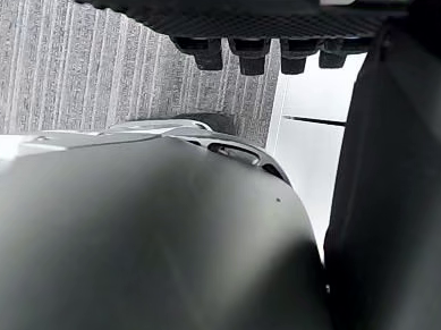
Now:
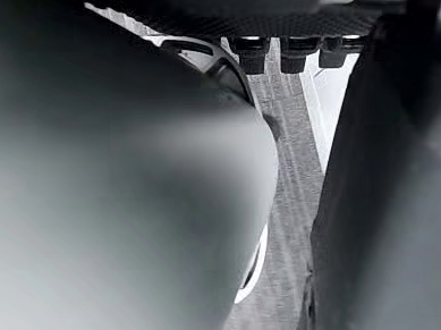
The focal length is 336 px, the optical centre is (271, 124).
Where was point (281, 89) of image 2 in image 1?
[252, 110]
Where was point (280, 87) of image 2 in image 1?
[251, 109]
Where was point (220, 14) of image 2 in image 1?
on the gripper
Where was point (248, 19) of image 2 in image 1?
on the gripper
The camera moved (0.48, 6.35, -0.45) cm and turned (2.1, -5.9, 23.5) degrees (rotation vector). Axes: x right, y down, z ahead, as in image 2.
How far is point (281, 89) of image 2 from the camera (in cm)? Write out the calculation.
Match in image 1: (252, 110)
Lens distortion: small
Corrected for the turn = (252, 110) rotated by (-2.1, 5.9, -23.5) degrees = (284, 124)
Shift in y = 124 - 89 = 35 px
Pixels from centre = 124 - 124 = 0 px
Depth = (focal length * move down - pixels from centre * move ahead) / shift = (336 * 6.35 - 0 * (-0.45)) / 35 = (2133.6 - 0) / 35 = 2133.6 / 35 = 61.0 cm
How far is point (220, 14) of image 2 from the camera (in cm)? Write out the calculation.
Match in image 1: it moves with the camera, so can't triangulate
Estimated depth: about 7.0 cm
